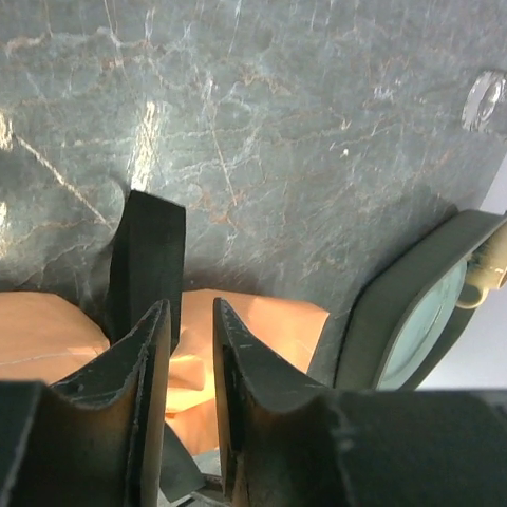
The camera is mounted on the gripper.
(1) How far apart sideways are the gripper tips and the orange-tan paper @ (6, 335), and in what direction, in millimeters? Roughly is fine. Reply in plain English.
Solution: The side-to-side move that centers the gripper on the orange-tan paper is 67 mm to the left.
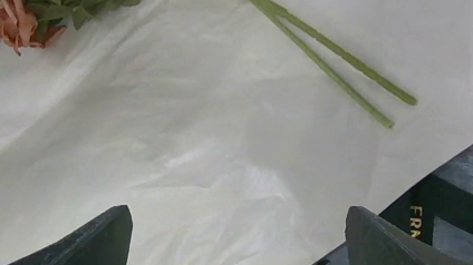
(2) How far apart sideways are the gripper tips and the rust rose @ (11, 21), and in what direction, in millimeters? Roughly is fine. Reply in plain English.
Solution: The side-to-side move that centers the gripper on the rust rose @ (11, 21) is 201 mm to the left.
